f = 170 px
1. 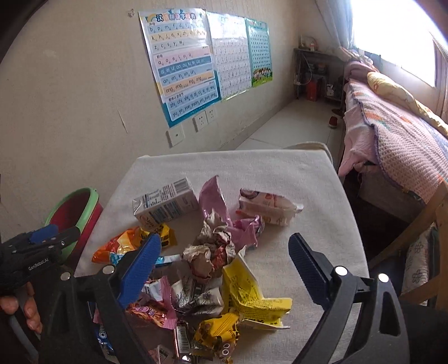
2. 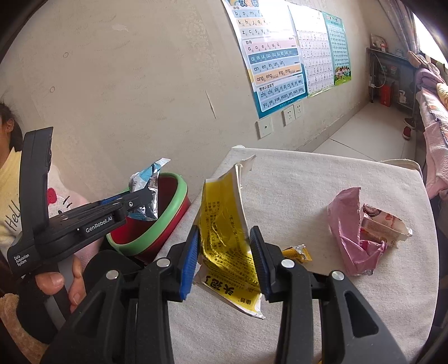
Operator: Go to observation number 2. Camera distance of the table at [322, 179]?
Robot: 30.8 centimeters
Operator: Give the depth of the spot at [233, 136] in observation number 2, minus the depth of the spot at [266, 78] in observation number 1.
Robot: -55.5 centimeters
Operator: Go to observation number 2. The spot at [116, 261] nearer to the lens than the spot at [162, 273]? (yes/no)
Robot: No
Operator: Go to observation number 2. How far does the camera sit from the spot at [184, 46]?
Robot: 39.8 centimeters
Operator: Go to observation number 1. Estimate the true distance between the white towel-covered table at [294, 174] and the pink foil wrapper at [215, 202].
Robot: 18.5 centimeters
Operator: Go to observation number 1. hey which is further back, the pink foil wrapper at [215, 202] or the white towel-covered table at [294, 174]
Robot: The white towel-covered table
